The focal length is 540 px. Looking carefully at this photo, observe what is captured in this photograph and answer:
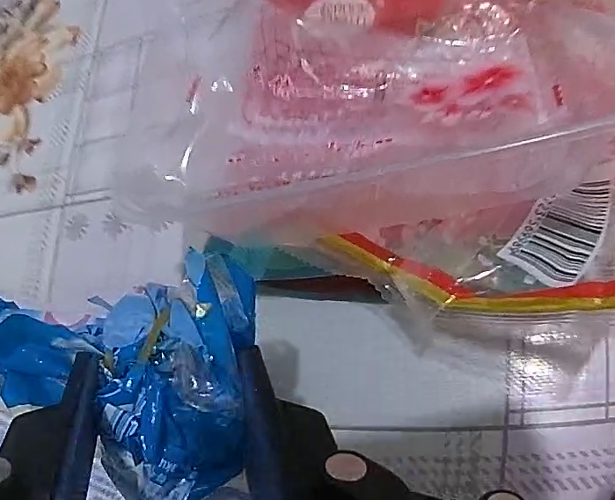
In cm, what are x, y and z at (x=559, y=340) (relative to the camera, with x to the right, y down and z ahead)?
(8.6, 2.9, 16.6)

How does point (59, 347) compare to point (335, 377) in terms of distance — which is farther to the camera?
point (335, 377)

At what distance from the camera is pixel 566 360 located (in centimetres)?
16.3

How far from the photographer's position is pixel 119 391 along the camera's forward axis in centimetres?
12.4

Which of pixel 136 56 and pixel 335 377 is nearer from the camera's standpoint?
pixel 335 377

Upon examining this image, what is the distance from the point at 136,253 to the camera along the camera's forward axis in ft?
0.76

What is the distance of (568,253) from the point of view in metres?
0.14

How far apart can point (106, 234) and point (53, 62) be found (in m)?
0.14

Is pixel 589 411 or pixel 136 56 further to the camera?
pixel 136 56

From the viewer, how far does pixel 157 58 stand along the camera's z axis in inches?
10.36

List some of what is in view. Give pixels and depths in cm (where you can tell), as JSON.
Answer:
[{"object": "large clear bag", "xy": [434, 113]}, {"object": "table", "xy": [82, 149], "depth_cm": 26.4}]

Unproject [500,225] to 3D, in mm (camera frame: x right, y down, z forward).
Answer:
(60, -7, 159)

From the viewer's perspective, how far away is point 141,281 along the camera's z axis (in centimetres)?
22.6

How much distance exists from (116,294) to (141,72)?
0.12 m

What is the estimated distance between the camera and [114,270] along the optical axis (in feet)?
0.77

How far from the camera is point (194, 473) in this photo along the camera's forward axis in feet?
0.39

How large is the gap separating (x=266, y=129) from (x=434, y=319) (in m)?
0.09

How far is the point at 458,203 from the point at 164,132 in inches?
5.71
